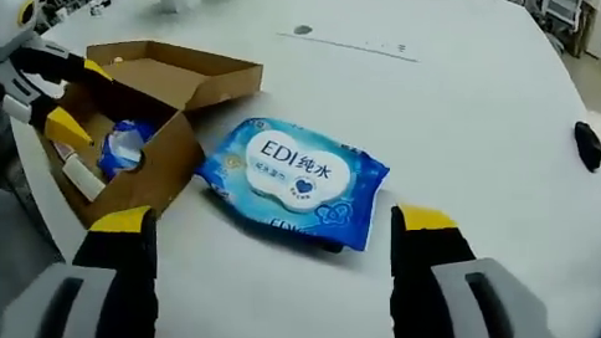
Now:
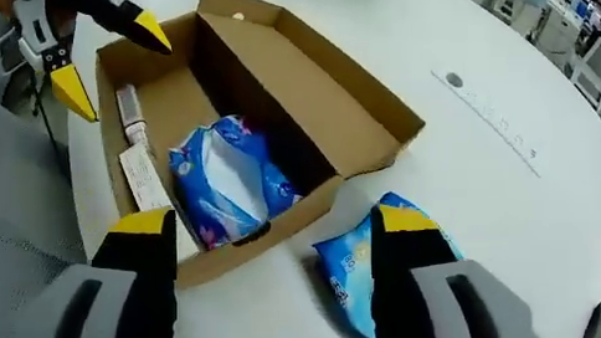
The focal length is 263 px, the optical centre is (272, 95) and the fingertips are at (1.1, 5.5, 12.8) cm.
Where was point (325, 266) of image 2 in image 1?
[208, 181]
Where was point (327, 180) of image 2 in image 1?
[172, 117]
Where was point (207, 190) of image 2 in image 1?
[116, 162]
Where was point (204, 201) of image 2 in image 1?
[115, 169]
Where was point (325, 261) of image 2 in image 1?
[206, 177]
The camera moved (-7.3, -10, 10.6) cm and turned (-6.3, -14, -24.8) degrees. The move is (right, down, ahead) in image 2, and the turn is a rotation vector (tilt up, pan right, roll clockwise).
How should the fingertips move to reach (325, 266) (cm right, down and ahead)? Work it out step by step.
Same point in image 1: (208, 181)
Lens distortion: too large to triangulate
Depth by eye ≈ 17.4 cm
Right of the camera ≈ 4.3 cm
Down from the camera ≈ 13.6 cm
From the fingertips = (right, down, depth) − fingertips = (4.3, 13.6, 17.4) − (1.1, 5.5, 12.8) = (3.2, 8.1, 4.6) cm
Between the fingers? no
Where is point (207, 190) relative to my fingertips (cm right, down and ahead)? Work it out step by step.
Same point in image 1: (116, 162)
Lens distortion: too large to triangulate
Depth by eye ≈ 19.4 cm
Right of the camera ≈ -5.1 cm
Down from the camera ≈ 7.5 cm
From the fingertips = (right, down, depth) − fingertips = (-5.1, 7.5, 19.4) − (1.1, 5.5, 12.8) = (-6.2, 2.0, 6.6) cm
Between the fingers? no
